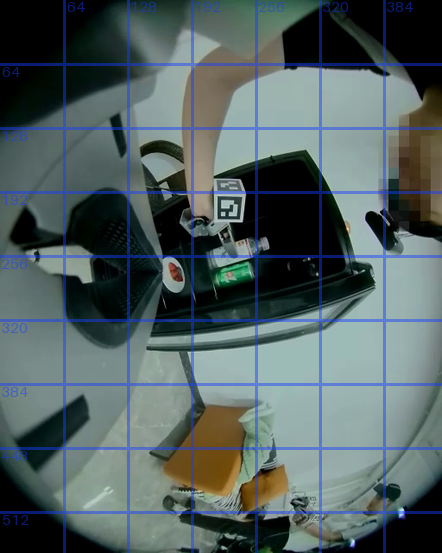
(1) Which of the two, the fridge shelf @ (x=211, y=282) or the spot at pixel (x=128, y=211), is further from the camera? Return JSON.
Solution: {"value": "fridge shelf @ (x=211, y=282)"}
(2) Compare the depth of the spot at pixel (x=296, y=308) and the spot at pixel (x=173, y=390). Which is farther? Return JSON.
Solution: {"value": "spot at pixel (x=173, y=390)"}
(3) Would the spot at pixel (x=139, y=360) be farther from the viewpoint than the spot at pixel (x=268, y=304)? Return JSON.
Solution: {"value": false}
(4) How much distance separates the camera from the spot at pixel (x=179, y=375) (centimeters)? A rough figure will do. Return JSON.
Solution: {"value_cm": 90}
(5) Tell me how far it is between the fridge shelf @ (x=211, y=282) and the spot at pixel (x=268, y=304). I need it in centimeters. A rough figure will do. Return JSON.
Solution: {"value_cm": 18}
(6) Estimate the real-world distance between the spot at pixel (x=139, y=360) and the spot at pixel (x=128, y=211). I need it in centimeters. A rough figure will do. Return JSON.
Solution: {"value_cm": 9}
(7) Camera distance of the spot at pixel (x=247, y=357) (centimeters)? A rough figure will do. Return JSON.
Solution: {"value_cm": 80}
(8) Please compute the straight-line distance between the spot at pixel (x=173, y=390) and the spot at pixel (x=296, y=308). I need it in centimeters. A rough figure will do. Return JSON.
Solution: {"value_cm": 115}
